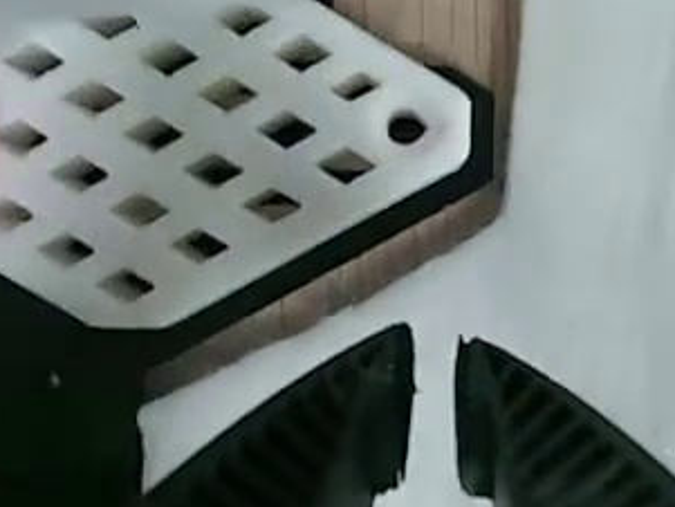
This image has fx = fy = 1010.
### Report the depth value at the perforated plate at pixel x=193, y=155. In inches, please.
5.6

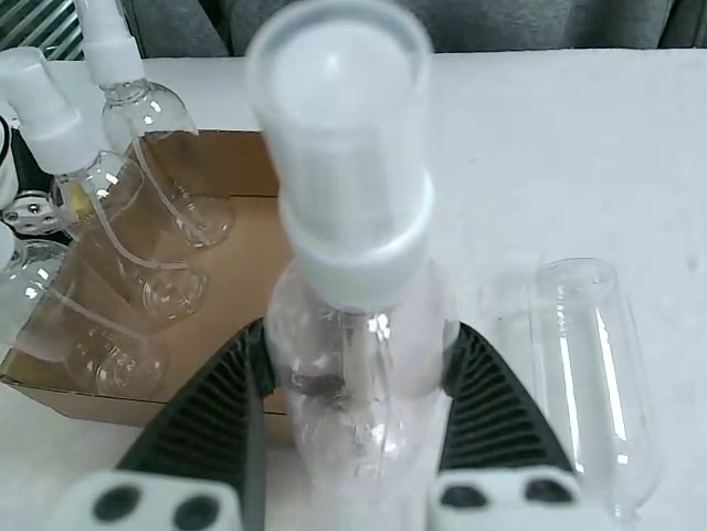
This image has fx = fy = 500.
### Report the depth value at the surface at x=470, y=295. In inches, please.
10.7

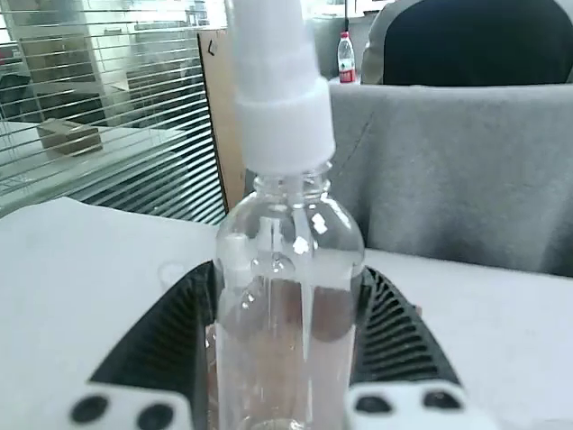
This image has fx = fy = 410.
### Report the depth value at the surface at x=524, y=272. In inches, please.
17.5

